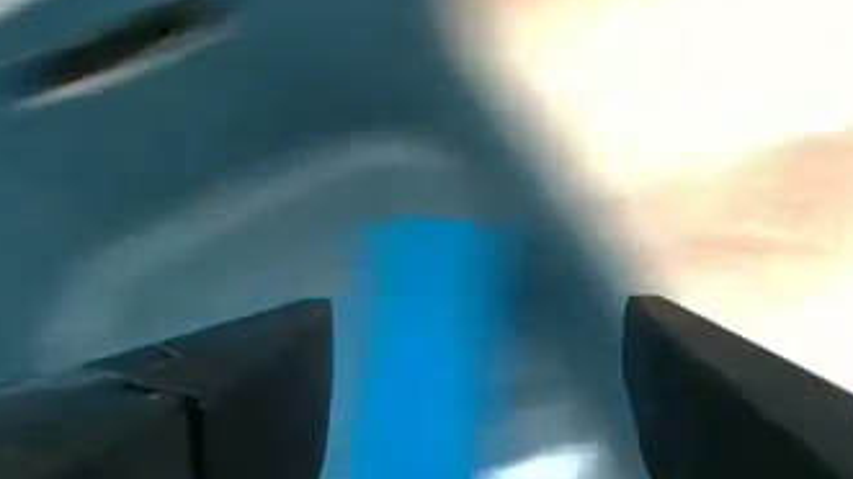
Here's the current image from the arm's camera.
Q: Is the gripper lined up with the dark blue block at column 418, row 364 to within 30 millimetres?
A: no
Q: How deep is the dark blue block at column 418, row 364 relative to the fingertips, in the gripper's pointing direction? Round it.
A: about 6 centimetres
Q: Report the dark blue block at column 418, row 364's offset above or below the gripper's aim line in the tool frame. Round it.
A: 4 centimetres down
